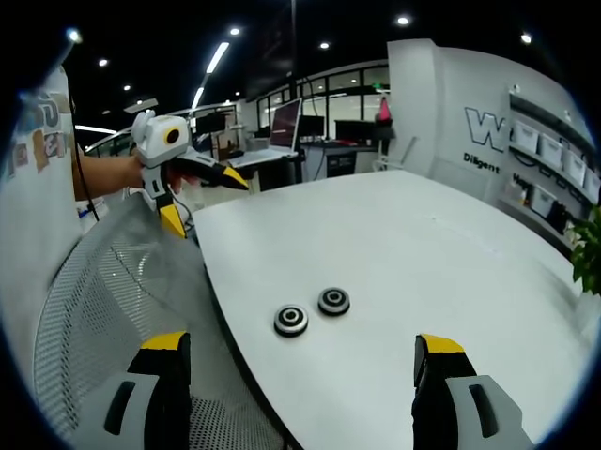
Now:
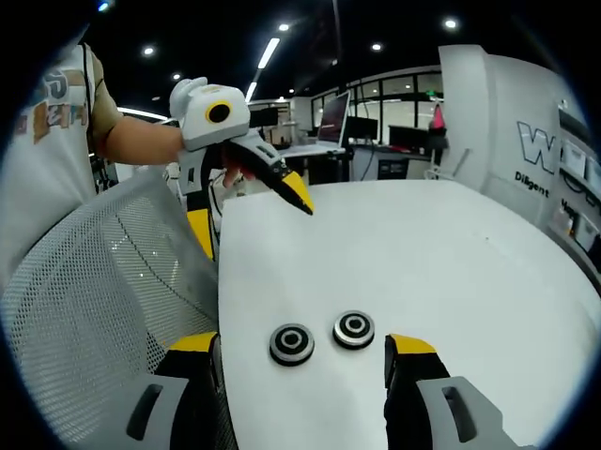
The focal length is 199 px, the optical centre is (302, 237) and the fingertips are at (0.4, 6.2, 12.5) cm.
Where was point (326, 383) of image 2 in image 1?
[324, 345]
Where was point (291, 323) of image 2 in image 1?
[287, 304]
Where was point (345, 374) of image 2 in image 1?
[336, 335]
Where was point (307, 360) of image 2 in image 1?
[305, 329]
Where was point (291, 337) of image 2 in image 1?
[290, 314]
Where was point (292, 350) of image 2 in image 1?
[293, 323]
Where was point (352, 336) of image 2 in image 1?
[334, 305]
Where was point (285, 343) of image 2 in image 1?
[286, 319]
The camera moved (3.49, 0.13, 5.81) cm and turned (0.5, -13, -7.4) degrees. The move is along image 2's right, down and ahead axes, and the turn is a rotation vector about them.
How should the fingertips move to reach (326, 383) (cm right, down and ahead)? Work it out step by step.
In image 1: (324, 345)
Lens distortion: too large to triangulate
Depth by eye ~ 14.4 cm
Right of the camera ~ 2.1 cm
Down from the camera ~ 13.2 cm
From the fingertips = (right, down, depth) - fingertips = (2.1, 13.2, 14.4) - (0.4, 6.2, 12.5) = (1.7, 7.0, 1.9) cm
Between the fingers? no
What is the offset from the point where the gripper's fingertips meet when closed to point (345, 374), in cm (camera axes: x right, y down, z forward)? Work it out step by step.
In image 1: (336, 335)
Lens distortion: too large to triangulate
Depth by eye ~ 15.0 cm
Right of the camera ~ 3.9 cm
Down from the camera ~ 12.7 cm
From the fingertips = (right, down, depth) - fingertips = (3.9, 12.7, 15.0) - (0.4, 6.2, 12.5) = (3.5, 6.5, 2.5) cm
Between the fingers? no
